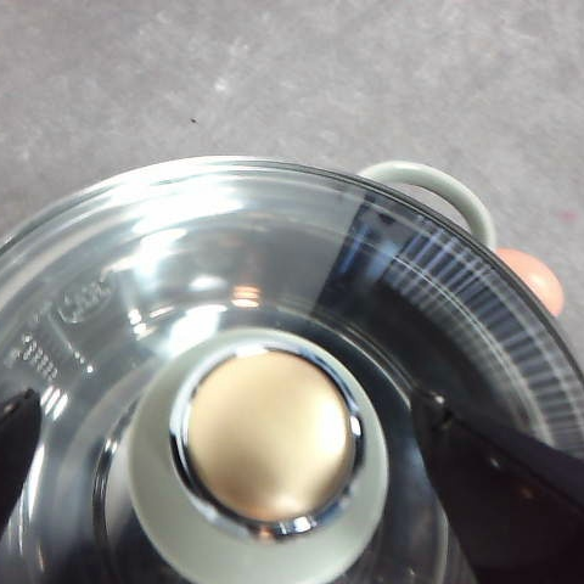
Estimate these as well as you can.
In the left-right direction, the knob located at x=268, y=449 is displaced from the claw by 1.0 centimeters right.
